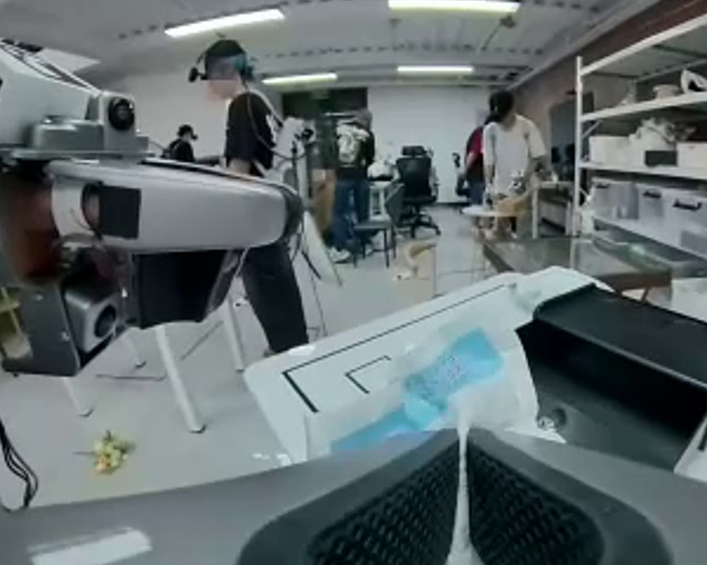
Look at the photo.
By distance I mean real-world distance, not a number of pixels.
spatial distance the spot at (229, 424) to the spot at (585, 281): 162 cm
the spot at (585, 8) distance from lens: 283 cm
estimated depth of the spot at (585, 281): 51 cm
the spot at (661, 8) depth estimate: 176 cm
